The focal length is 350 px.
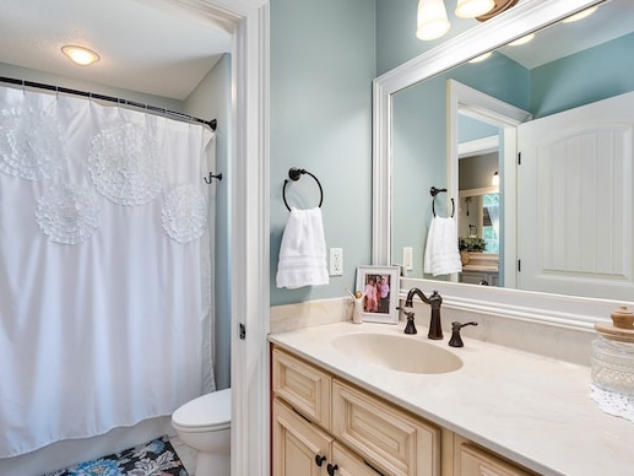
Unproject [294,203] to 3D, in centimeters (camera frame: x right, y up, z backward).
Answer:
(-9, 14, -143)

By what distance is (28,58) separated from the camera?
90.2 inches

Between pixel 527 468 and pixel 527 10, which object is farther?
pixel 527 10

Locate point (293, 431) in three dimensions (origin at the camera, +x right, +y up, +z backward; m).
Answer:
(-0.08, -0.66, -1.17)

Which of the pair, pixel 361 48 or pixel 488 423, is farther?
pixel 361 48

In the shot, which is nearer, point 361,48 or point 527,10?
point 527,10

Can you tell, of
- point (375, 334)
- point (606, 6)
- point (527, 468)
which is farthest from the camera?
point (375, 334)

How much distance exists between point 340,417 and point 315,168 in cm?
95

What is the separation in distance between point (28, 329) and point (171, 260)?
751 millimetres

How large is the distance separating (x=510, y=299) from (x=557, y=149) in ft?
1.68

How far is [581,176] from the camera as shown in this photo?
3.37 feet

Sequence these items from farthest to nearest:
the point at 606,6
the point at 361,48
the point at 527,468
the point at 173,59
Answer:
the point at 173,59, the point at 361,48, the point at 606,6, the point at 527,468

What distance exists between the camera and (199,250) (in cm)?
232

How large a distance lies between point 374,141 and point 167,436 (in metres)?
2.21

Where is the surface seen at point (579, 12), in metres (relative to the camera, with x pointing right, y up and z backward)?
(0.77, 0.66, -1.00)

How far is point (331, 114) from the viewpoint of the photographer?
154cm

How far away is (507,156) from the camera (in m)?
1.23

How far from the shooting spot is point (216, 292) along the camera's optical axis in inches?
97.1

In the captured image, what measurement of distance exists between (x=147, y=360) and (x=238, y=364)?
43.6 inches

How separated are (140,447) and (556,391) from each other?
231cm

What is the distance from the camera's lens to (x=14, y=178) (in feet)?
5.79

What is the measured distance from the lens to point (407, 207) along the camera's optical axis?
5.22ft

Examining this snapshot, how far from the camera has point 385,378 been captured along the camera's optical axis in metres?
0.89
